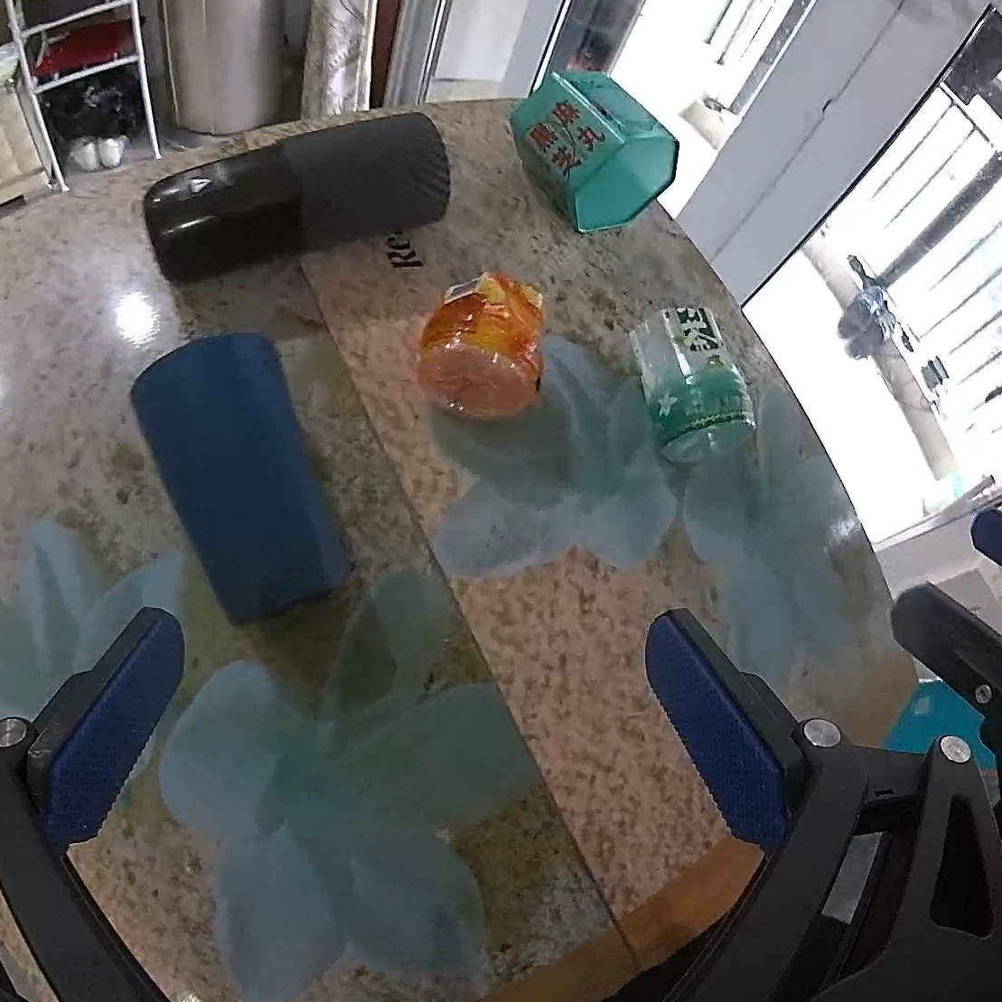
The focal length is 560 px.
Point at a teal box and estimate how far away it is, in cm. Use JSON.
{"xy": [593, 149], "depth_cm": 32.2}
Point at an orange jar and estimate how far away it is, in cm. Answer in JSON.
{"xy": [484, 361], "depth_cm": 25.8}
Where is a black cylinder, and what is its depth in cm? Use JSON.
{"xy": [299, 194], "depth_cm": 27.7}
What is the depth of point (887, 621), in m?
0.314
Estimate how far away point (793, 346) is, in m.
1.518
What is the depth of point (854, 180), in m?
0.463
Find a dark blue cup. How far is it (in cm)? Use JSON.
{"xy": [236, 479], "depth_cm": 21.3}
